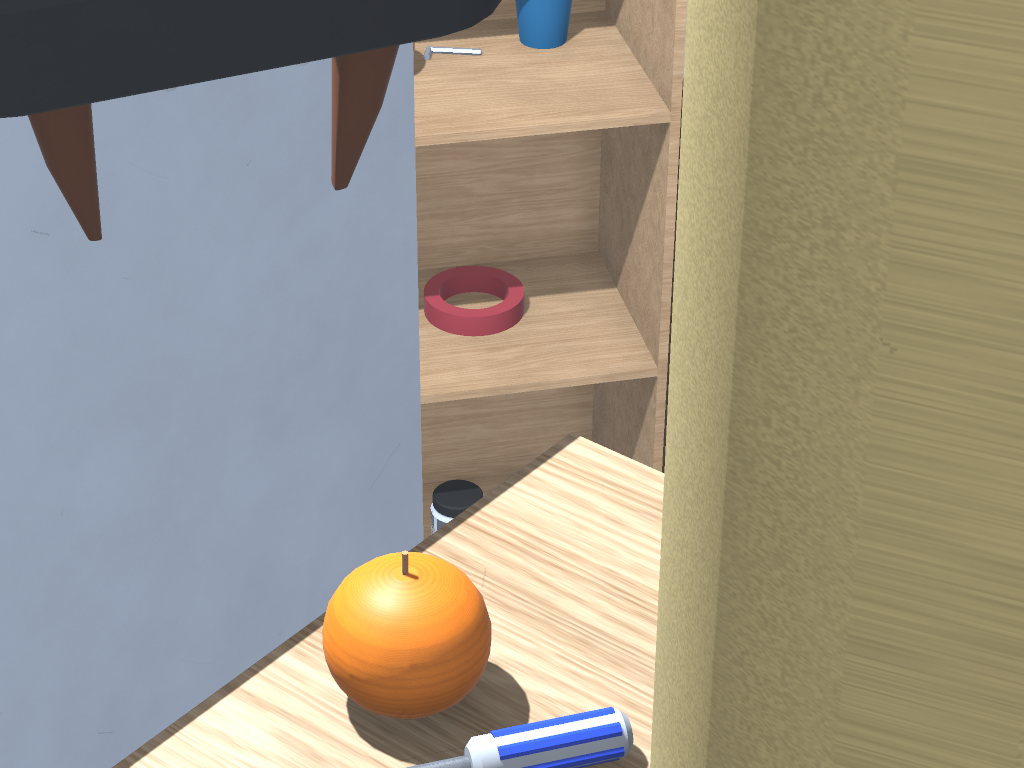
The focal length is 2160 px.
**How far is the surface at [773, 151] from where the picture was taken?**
~19.8 centimetres.

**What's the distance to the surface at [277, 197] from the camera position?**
~95.5 centimetres.

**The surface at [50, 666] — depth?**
~94.3 centimetres.

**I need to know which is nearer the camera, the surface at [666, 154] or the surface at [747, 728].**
The surface at [747, 728].

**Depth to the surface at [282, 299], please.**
~98.3 centimetres.

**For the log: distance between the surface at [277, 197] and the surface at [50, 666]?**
~22.8 centimetres.

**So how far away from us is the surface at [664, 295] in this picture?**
~220.9 centimetres.

